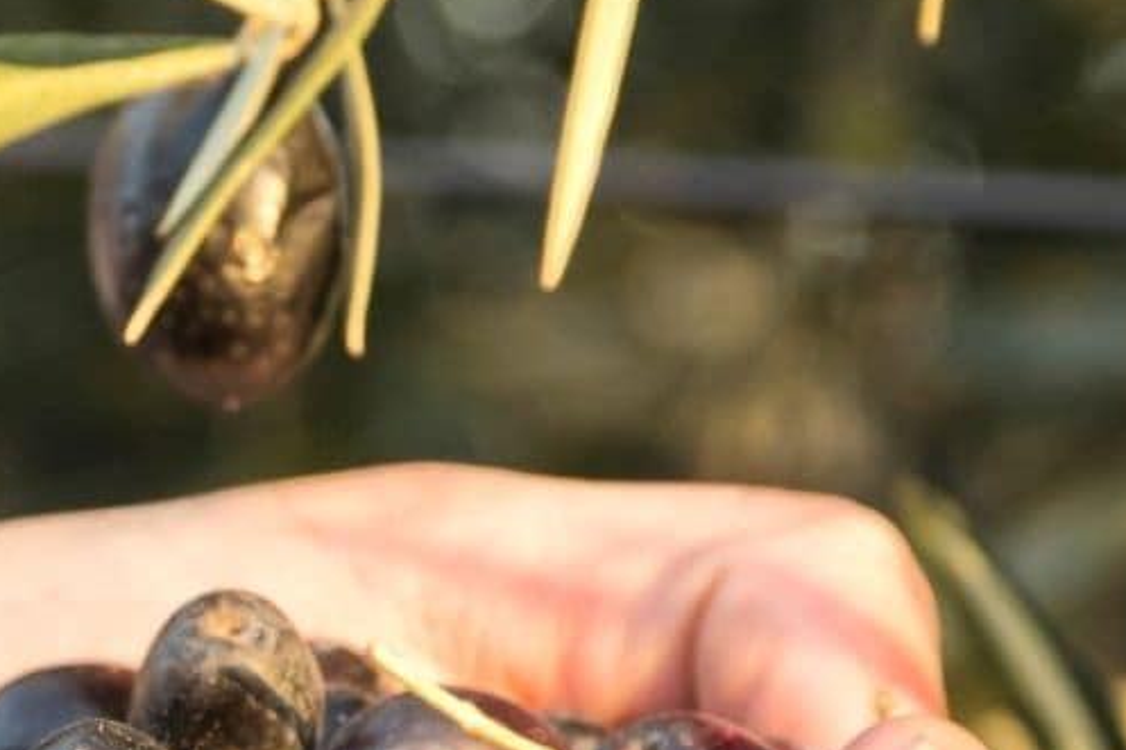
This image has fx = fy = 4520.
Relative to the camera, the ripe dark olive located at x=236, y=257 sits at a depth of 33.6 cm.
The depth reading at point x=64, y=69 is 27.9 cm.
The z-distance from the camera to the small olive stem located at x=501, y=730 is 33.2 cm.
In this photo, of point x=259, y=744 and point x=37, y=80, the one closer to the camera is point x=37, y=80.
